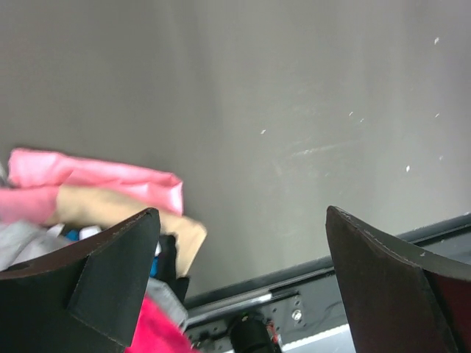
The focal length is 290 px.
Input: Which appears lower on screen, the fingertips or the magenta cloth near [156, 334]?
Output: The magenta cloth near [156, 334].
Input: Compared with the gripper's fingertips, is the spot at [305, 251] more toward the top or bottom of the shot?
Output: Bottom.
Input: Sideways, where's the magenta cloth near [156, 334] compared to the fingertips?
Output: Left: 0.081 meters.
